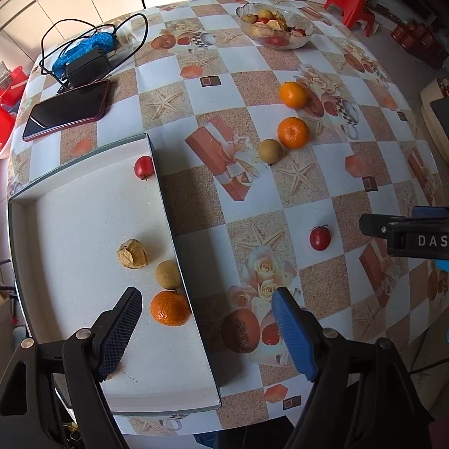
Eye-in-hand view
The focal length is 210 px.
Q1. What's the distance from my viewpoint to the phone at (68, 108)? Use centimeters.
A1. about 22.1 centimeters

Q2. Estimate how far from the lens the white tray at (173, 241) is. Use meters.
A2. about 0.179 meters

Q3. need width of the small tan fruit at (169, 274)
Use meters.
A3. about 0.023 meters

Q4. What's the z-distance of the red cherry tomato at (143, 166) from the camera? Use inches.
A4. about 7.8 inches

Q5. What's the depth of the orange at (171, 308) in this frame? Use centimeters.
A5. about 17.2 centimeters

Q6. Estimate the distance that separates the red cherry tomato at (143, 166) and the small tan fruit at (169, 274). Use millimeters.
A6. about 108 millimeters

